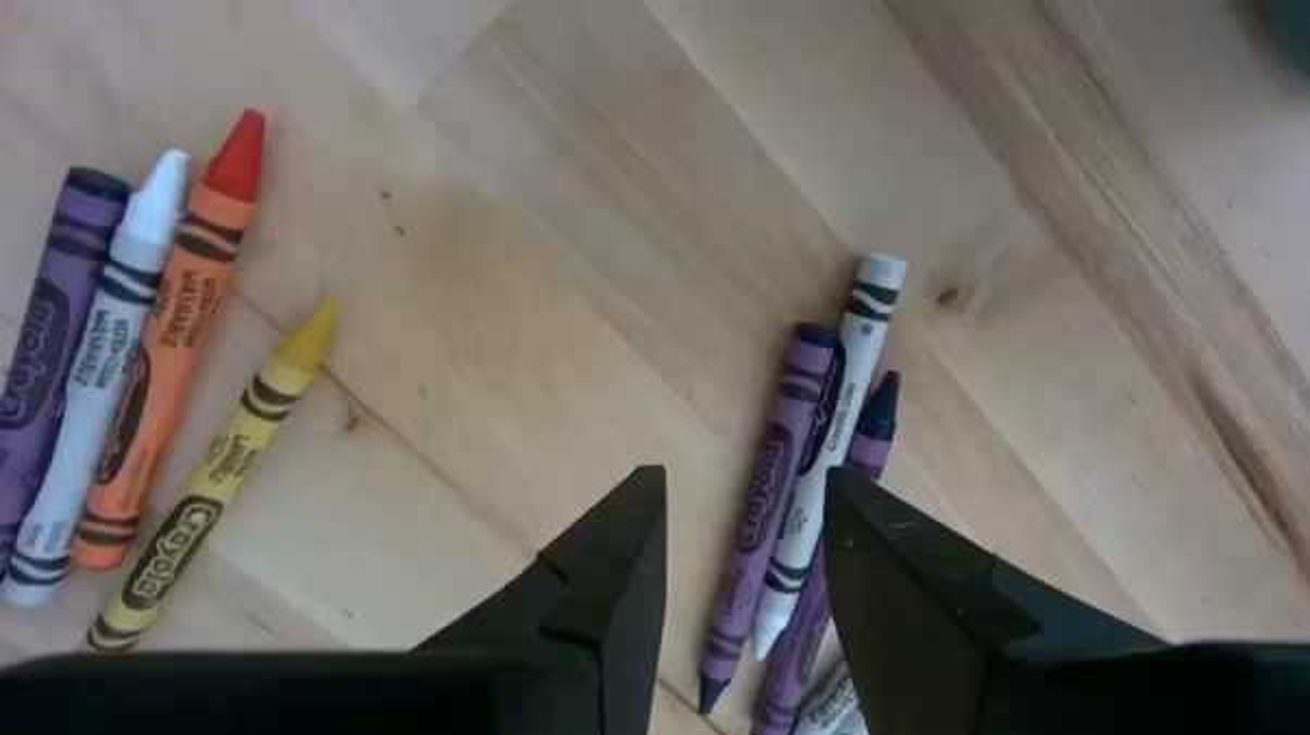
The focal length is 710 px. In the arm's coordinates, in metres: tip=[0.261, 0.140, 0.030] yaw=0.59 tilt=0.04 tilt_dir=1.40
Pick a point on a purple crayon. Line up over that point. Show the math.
Purple crayon: at (806, 401)
Where the gripper would land: (737, 418)
Gap right in the picture: about 0.012 m
Gap up in the picture: about 0.006 m
Picture right, in the arm's axes = (cos(yaw), sin(yaw)) = (cos(0.59), sin(0.59)) = (0.831, 0.556)
Picture up, in the arm's axes = (-sin(yaw), cos(yaw)) = (-0.556, 0.831)
Move = gap right * picture right + gap up * picture up = 0.012 * (0.831, 0.556) + 0.006 * (-0.556, 0.831) = (0.007, 0.012) m
Goal = tip + move = (0.261, 0.140) + (0.007, 0.012) = (0.268, 0.152) m
Length of the move = sqrt(0.007^2 + 0.012^2) = 0.014 m
Lined up before the move (within 0.02 m)? 0.014 < 0.02, so yes
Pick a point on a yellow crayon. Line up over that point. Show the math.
Yellow crayon: at (283, 379)
Where the gripper would land: (737, 418)
Gap right in the picture: about -0.084 m
Gap up in the picture: about 0.013 m
Picture right, in the arm's axes = (cos(yaw), sin(yaw)) = (cos(0.59), sin(0.59)) = (0.831, 0.556)
Picture up, in the arm's axes = (-sin(yaw), cos(yaw)) = (-0.556, 0.831)
Move = gap right * picture right + gap up * picture up = -0.084 * (0.831, 0.556) + 0.013 * (-0.556, 0.831) = (-0.077, -0.036) m
Goal = tip + move = (0.261, 0.140) + (-0.077, -0.036) = (0.184, 0.104) m
Length of the move = sqrt((-0.077)^2 + (-0.036)^2) = 0.085 m
Lined up before the move (within 0.02 m)? 0.085 >= 0.02, so no
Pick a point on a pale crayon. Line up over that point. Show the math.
Pale crayon: at (127, 285)
Where the gripper would land: (737, 418)
Gap right in the picture: about -0.107 m
Gap up in the picture: about 0.031 m
Picture right, in the arm's axes = (cos(yaw), sin(yaw)) = (cos(0.59), sin(0.59)) = (0.831, 0.556)
Picture up, in the arm's axes = (-sin(yaw), cos(yaw)) = (-0.556, 0.831)
Move = gap right * picture right + gap up * picture up = -0.107 * (0.831, 0.556) + 0.031 * (-0.556, 0.831) = (-0.106, -0.034) m
Goal = tip + move = (0.261, 0.140) + (-0.106, -0.034) = (0.155, 0.106) m
Length of the move = sqrt((-0.106)^2 + (-0.034)^2) = 0.111 m
Lined up before the move (within 0.02 m)? 0.111 >= 0.02, so no
